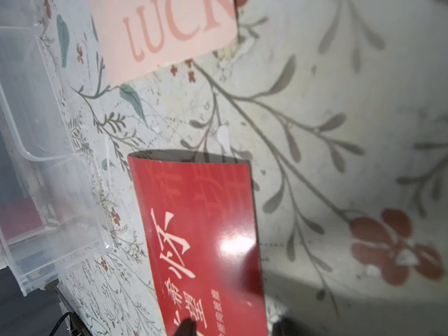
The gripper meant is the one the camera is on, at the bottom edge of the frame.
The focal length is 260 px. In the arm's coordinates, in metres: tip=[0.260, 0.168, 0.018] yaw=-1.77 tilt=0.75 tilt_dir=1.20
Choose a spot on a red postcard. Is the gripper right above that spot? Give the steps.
Red postcard: pixel (196, 204)
Going straight down, the gripper lands at: (258, 316)
Offset right in the picture ≈ -0.034 m
Offset up in the picture ≈ 0.036 m
Picture right, in the arm's axes = (cos(yaw), sin(yaw)) = (cos(-1.77), sin(-1.77)) = (-0.198, -0.980)
Picture up, in the arm's axes = (-sin(yaw), cos(yaw)) = (0.980, -0.198)
Move = offset right * picture right + offset up * picture up = -0.034 * (-0.198, -0.980) + 0.036 * (0.980, -0.198) = (0.042, 0.026) m
New position = tip + move = (0.260, 0.168) + (0.042, 0.026) = (0.302, 0.194) m
Distance to move = sqrt(0.042^2 + 0.026^2) = 0.049 m
Lined up (within 0.02 m)? 0.049 >= 0.02, so no
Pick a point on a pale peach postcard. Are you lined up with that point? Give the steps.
Pale peach postcard: pixel (163, 12)
Going straight down, the gripper lands at: (258, 316)
Offset right in the picture ≈ -0.045 m
Offset up in the picture ≈ 0.104 m
Picture right, in the arm's axes = (cos(yaw), sin(yaw)) = (cos(-1.77), sin(-1.77)) = (-0.198, -0.980)
Picture up, in the arm's axes = (-sin(yaw), cos(yaw)) = (0.980, -0.198)
Move = offset right * picture right + offset up * picture up = -0.045 * (-0.198, -0.980) + 0.104 * (0.980, -0.198) = (0.111, 0.024) m
New position = tip + move = (0.260, 0.168) + (0.111, 0.024) = (0.371, 0.192) m
Distance to move = sqrt(0.111^2 + 0.024^2) = 0.114 m
Lined up (within 0.02 m)? 0.114 >= 0.02, so no
